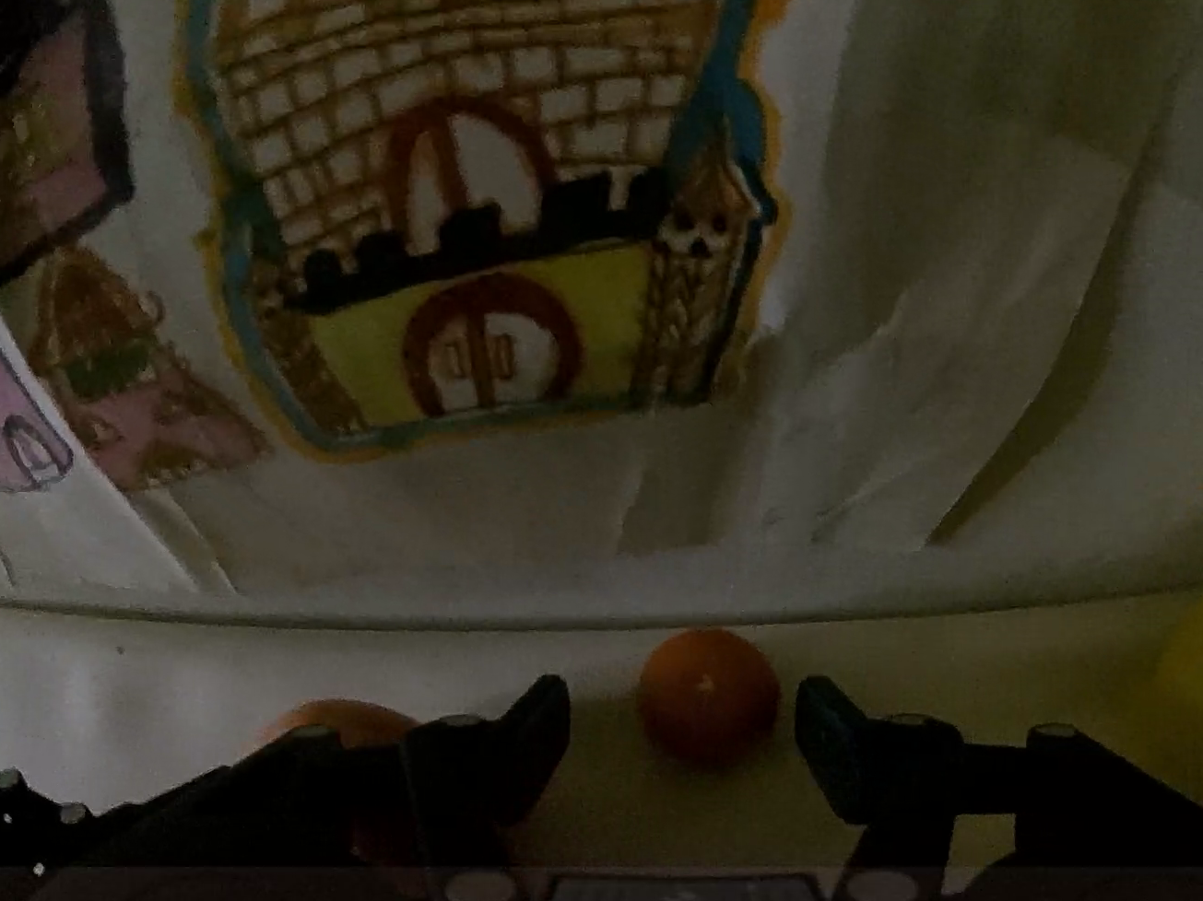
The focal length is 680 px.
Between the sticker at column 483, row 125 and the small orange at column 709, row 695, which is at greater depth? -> small orange
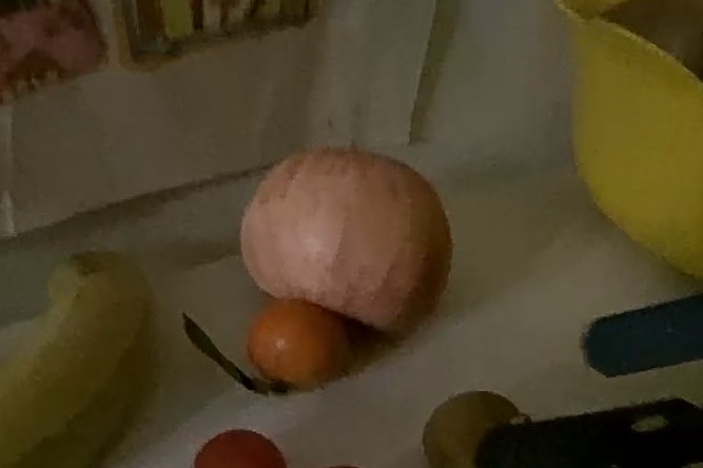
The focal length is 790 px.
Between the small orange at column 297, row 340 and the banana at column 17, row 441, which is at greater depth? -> small orange
